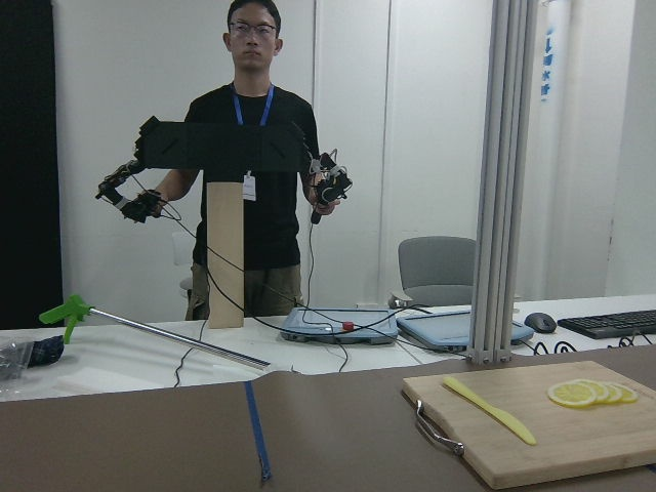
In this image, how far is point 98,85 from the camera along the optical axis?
2.357 meters

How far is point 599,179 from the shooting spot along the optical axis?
246.8 centimetres

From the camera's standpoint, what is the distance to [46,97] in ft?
7.204

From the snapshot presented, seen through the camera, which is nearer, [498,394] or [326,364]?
[498,394]

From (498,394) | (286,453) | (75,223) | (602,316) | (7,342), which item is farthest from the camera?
(75,223)

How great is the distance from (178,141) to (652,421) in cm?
111.9

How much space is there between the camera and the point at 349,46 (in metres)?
2.613

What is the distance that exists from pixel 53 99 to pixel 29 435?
211.5 centimetres

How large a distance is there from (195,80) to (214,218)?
1479mm

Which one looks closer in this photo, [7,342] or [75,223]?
[7,342]

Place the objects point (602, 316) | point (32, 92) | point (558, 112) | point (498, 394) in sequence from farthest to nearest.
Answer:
point (558, 112) → point (32, 92) → point (602, 316) → point (498, 394)

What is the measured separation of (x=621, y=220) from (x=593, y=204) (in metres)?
0.173

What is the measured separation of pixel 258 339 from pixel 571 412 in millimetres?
780

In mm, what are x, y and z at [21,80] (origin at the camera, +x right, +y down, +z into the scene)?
(-1388, -760, 2140)

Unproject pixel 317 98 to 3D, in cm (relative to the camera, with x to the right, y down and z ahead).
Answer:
(-6.2, -82.3, 261.7)

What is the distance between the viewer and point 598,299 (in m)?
1.686

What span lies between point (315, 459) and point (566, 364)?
455mm

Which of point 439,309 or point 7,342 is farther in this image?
point 439,309

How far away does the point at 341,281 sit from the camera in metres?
2.793

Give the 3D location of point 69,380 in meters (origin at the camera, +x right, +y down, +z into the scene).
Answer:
(-0.513, 0.261, 0.941)

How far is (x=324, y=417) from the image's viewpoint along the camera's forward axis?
0.604 metres

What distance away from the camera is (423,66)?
2.705 m

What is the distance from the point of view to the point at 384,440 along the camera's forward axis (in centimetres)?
55.5
